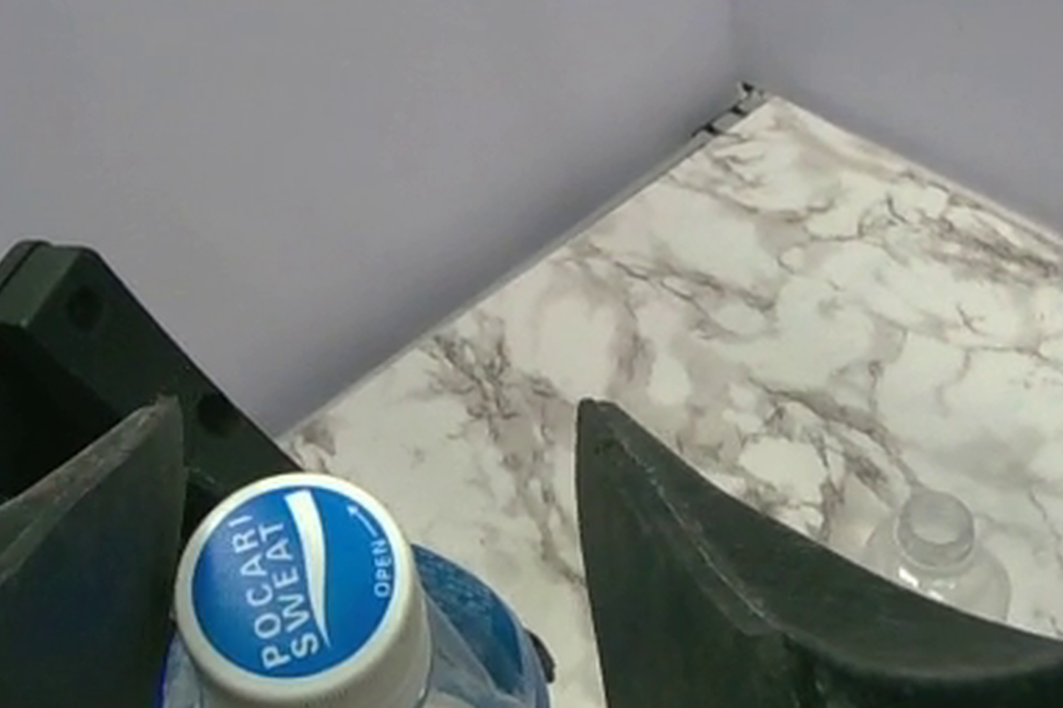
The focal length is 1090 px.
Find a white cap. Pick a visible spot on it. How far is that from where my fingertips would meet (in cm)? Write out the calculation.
Where the fingertips would meet: pixel (376, 428), depth ≈ 14.9 cm
White cap: pixel (303, 623), depth ≈ 12.7 cm
Forward = object depth - fingertip depth = 12.7 - 14.9 = -2.2 cm
Right of the fingertips ≈ -0.8 cm
Down from the fingertips ≈ 2.0 cm
Total distance = √(forward² + right² + down²) = √((-2.2)² + (-0.8)² + 2.0²) = 3.1 cm
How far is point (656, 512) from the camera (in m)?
0.10
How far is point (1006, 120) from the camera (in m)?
0.73
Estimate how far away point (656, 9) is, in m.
0.86
